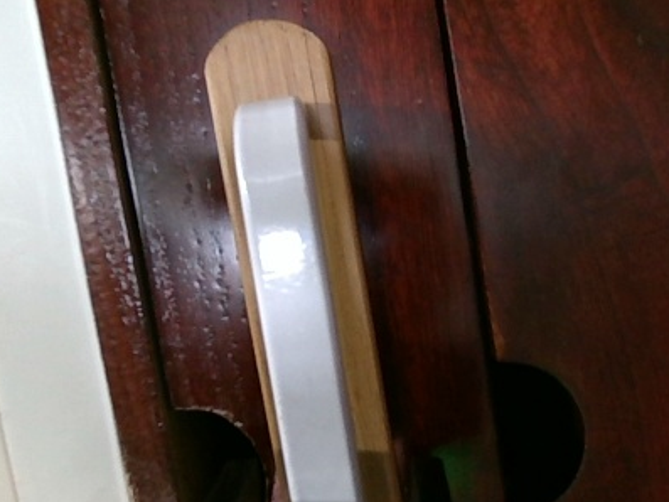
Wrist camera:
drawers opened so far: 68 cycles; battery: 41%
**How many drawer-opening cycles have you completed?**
68 cycles

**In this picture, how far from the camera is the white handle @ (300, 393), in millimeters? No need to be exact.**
128 millimetres

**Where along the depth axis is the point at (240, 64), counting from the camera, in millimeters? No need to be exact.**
150 millimetres

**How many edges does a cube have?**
12 edges

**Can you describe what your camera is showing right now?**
A close-up shows a pale, shiny handle on a light wooden backing strip, set against dark reddish-brown wood with dark rounded openings near the bottom.

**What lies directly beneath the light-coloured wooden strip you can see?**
A dark reddish-brown wooden surface

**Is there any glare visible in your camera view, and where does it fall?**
Yes, on the handle's front

